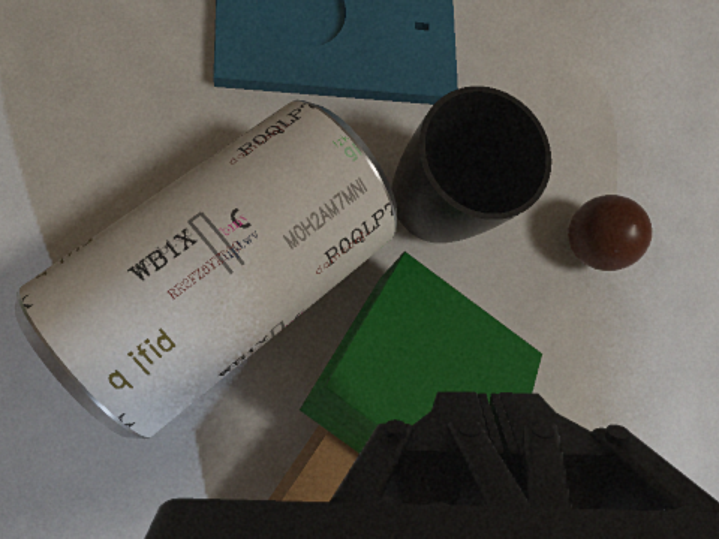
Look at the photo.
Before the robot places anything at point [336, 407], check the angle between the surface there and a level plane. 62°
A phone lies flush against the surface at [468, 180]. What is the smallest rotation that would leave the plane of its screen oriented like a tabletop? 0°
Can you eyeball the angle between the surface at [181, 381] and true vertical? 37°
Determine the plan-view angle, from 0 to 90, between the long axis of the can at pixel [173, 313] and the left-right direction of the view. 41°
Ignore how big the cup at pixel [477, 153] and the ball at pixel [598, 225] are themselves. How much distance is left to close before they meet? 0.036 m
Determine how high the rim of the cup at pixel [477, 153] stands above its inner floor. 0.049 m
